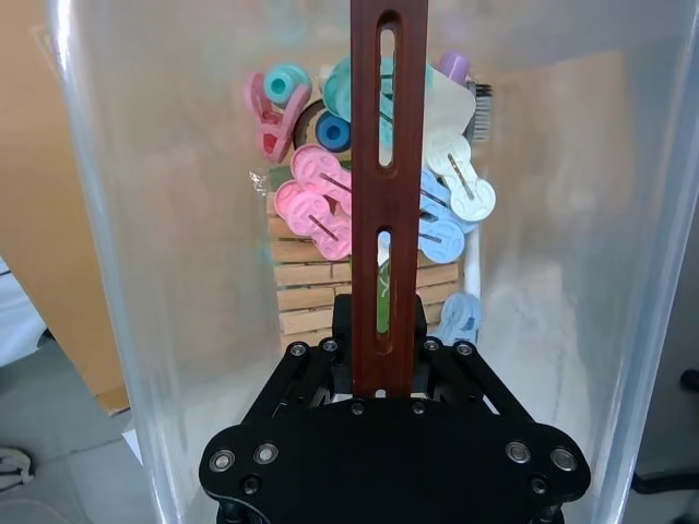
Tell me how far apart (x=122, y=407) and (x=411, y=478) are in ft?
1.585

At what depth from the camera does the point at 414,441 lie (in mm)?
112

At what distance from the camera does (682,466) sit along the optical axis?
4.416 ft

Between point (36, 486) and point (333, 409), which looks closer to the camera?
point (333, 409)

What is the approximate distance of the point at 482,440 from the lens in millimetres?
112

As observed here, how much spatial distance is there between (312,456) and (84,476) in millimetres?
1214

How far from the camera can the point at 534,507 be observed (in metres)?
0.096

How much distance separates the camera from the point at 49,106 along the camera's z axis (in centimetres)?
38.9

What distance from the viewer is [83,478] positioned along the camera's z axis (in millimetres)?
1032

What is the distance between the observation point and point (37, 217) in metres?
0.414

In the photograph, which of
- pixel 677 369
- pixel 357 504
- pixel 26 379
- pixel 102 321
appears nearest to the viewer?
pixel 357 504

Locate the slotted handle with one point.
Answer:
[389,163]

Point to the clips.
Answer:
(327, 206)

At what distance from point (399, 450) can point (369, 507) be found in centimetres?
1.7

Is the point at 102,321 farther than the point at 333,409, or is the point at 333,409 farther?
the point at 102,321

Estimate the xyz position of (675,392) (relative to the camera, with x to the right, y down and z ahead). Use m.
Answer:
(0.971, 0.386, 1.257)

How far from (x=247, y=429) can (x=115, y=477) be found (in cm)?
118.0

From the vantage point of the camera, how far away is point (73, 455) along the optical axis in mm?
1013

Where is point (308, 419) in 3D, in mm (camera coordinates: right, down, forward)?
(-11, 44, 119)
